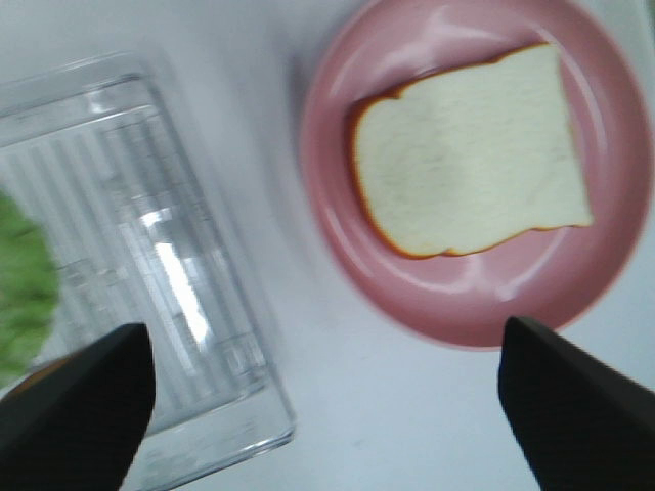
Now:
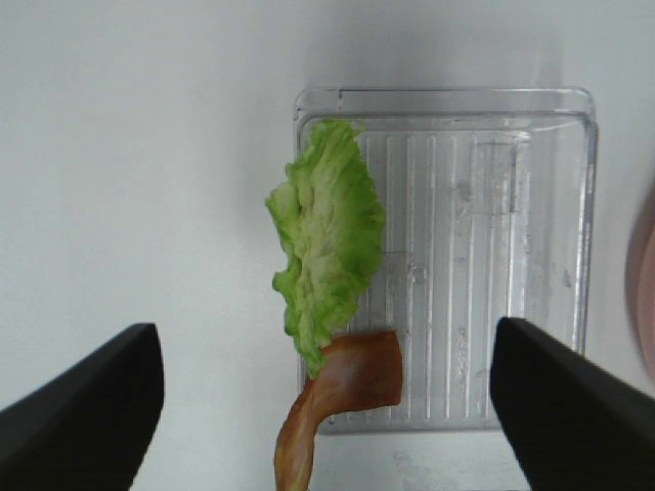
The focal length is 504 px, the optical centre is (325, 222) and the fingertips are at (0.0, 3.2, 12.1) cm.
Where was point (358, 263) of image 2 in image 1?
[32, 287]
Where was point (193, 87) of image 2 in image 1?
out of view
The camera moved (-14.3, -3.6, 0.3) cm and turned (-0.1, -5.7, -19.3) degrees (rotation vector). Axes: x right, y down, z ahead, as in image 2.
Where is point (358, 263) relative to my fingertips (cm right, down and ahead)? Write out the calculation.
Same point in image 1: (32, 287)
Lens distortion: small
Without the rotation = (32, 287) rotated by (0.1, 5.7, 19.3) degrees = (90, 196)
Shift in x = 90 - 358 = -268 px
Pixels from centre = 90 - 325 = -235 px
Depth = (focal length · move right - pixels from centre · move ahead) / shift = (504 · (-14.3) - (-235) · 0.3) / (-268) = (-7207.2 - (-70.5)) / (-268) = -7136.7 / (-268) = 26.6 cm
Right of the camera = (x - centre x) · depth / focal length = (358 - 325) · 26.6 / 504 = 1.7 cm
Down from the camera = (y - centre y) · depth / focal length = (263 - 222) · 26.6 / 504 = 2.2 cm
From the fingertips = (right, down, depth) - fingertips = (1.7, 2.2, 26.6) - (0.0, 3.2, 12.1) = (1.7, -1.0, 14.5) cm
If I closed now, would that point be between the fingertips? no
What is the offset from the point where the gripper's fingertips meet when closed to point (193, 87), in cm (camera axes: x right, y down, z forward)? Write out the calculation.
Same point in image 1: out of view, so can't triangulate
Depth by eye ≈ 25.9 cm
Right of the camera = (x - centre x) · depth / focal length = (193 - 325) · 25.9 / 504 = -6.8 cm
Down from the camera = (y - centre y) · depth / focal length = (87 - 222) · 25.9 / 504 = -6.9 cm
From the fingertips = (right, down, depth) - fingertips = (-6.8, -6.9, 25.9) - (0.0, 3.2, 12.1) = (-6.8, -10.1, 13.8) cm
If I closed now, would that point be between the fingertips? no
